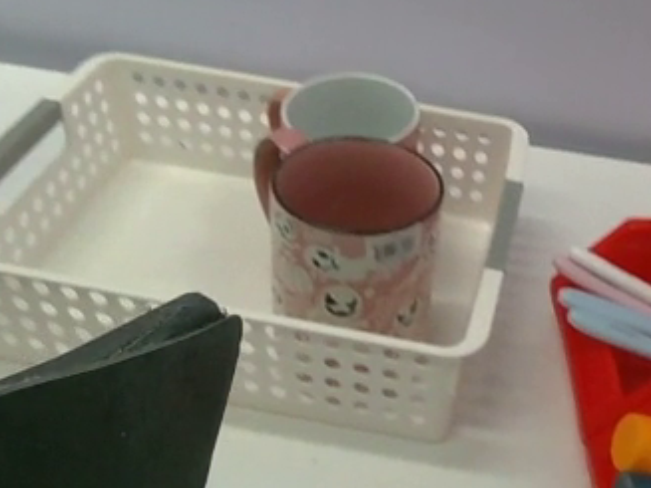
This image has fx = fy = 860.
Query: What distance separates pixel (614,56) from the camera?
Result: 619mm
Query: Estimate the distance that separates pixel (267,2) and pixel (596,36).
Result: 255mm
Query: Does pixel (359,303) or pixel (584,182) sit farther from the camera?
Result: pixel (584,182)
Query: Please tell me the depth of pixel (267,2) as seen from the camera.
Result: 682mm
Query: What's the depth of pixel (648,287) in this frame?
Result: 473mm
Query: Guess how far pixel (596,36) is from the lens.
Result: 612mm
Query: How far does the camera sit from pixel (82,44)?
Result: 763mm
Query: Straight-line distance, pixel (648,287) to pixel (614,56)?
Result: 224mm
